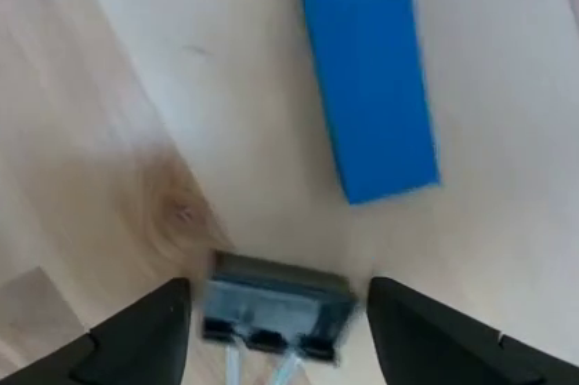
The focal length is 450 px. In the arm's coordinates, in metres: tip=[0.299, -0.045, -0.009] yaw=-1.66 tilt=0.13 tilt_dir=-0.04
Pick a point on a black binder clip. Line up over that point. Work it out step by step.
Black binder clip: pixel (277, 312)
Where the gripper would land: (283, 299)
Error right in the image ≈ -0.002 m
Error up in the image ≈ -0.001 m
Image right, in the arm's axes = (cos(yaw), sin(yaw)) = (cos(-1.66), sin(-1.66)) = (-0.089, -0.996)
Image up, in the arm's axes = (-sin(yaw), cos(yaw)) = (0.996, -0.089)
Move = error right × image right + error up × image up = -0.002 × (-0.089, -0.996) + (-0.001) × (0.996, -0.089) = (-0.001, 0.002) m
Goal = tip + move = (0.299, -0.045) + (-0.001, 0.002) = (0.298, -0.043) m
Distance to move = √((-0.001)² + 0.002²) = 0.002 m
Lined up before the move (within 0.02 m)? 0.002 < 0.02, so yes
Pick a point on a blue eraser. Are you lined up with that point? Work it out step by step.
Blue eraser: pixel (366, 80)
Where the gripper would land: (283, 299)
Error right in the image ≈ 0.017 m
Error up in the image ≈ 0.051 m
Image right, in the arm's axes = (cos(yaw), sin(yaw)) = (cos(-1.66), sin(-1.66)) = (-0.089, -0.996)
Image up, in the arm's axes = (-sin(yaw), cos(yaw)) = (0.996, -0.089)
Move = error right × image right + error up × image up = 0.017 × (-0.089, -0.996) + 0.051 × (0.996, -0.089) = (0.049, -0.021) m
Goal = tip + move = (0.299, -0.045) + (0.049, -0.021) = (0.348, -0.066) m
Distance to move = √(0.049² + (-0.021)²) = 0.053 m
Lined up (within 0.02 m)? 0.053 ≥ 0.02, so no
